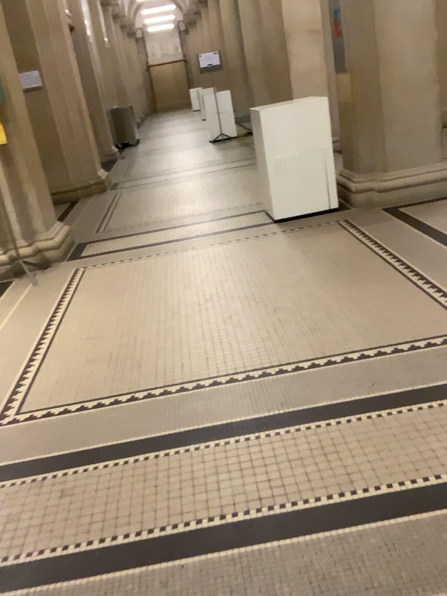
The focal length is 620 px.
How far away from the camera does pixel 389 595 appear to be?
5.26 ft

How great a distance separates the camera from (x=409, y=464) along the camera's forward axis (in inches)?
82.5

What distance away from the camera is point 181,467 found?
2305 millimetres

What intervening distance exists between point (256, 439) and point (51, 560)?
871mm

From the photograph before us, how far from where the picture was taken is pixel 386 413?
244 centimetres

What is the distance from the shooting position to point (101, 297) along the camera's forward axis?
4.42m

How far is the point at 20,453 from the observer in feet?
8.46

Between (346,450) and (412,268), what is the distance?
201 cm

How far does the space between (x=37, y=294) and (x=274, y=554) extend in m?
3.48

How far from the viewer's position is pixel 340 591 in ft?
5.37

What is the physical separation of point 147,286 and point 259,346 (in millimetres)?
1527

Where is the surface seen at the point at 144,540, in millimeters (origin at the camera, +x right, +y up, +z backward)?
(-253, -774, -1952)

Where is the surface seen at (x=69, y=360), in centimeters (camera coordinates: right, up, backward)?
(-86, -35, -344)

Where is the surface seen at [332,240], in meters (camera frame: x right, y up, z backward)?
(0.85, 0.46, -4.87)

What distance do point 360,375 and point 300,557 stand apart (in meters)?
1.13

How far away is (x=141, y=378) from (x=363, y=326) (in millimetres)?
1189

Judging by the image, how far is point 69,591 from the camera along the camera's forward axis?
180cm

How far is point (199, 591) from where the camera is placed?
1719 millimetres
